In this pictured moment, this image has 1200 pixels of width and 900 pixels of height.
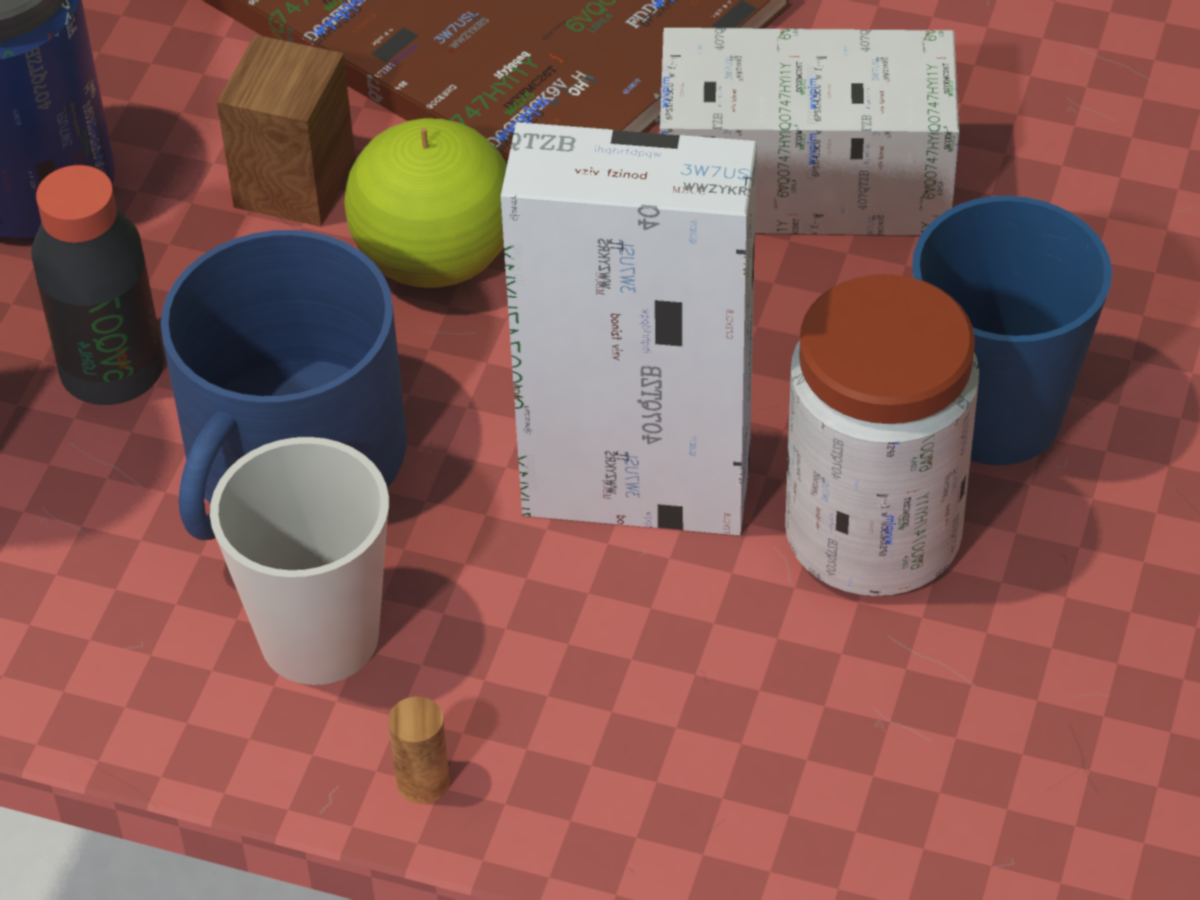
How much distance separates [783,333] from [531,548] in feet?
0.51

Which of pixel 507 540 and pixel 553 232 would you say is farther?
pixel 507 540

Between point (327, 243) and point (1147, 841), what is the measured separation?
39.9cm

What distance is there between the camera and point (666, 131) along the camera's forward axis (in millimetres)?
1331

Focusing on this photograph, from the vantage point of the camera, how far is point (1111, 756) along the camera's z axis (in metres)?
1.20

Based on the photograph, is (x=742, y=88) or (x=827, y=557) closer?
(x=827, y=557)

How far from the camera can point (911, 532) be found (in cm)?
121.5

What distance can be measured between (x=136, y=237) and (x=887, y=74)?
0.33 metres

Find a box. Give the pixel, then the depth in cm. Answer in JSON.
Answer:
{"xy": [825, 120], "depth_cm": 132.9}

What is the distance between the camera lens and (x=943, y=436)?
1178 mm

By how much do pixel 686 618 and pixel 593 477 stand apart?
6.7 centimetres

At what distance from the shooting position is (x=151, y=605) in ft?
4.12

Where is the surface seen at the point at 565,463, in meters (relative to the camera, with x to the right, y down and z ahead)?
(-0.014, 0.005, 1.250)

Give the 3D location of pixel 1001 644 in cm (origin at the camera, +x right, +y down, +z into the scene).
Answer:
(15.7, 7.6, 123.4)

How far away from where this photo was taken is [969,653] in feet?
4.04

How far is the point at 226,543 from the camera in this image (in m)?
1.17

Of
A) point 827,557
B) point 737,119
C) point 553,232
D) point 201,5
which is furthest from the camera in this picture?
point 201,5

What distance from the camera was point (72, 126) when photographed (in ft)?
4.41
